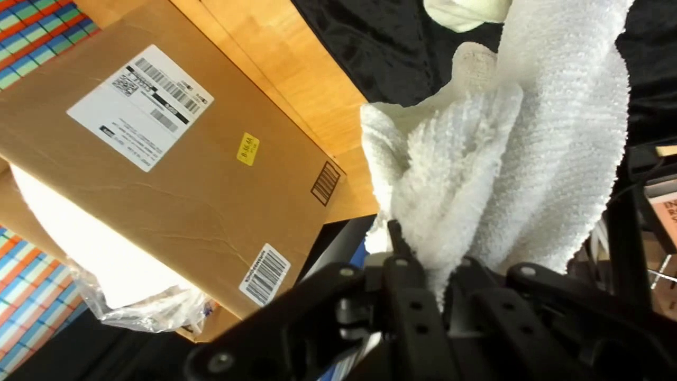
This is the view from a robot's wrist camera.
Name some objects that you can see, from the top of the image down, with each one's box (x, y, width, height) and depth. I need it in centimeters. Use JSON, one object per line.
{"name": "cardboard box", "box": [0, 0, 345, 341], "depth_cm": 47.3}
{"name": "black cloth", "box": [292, 0, 385, 145], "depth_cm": 48.7}
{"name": "colorful striped cloth", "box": [0, 0, 99, 91], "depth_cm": 80.4}
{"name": "colorful striped cloth", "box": [0, 226, 87, 154], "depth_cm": 75.3}
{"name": "clear plastic bag", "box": [68, 260, 143, 74], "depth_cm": 60.9}

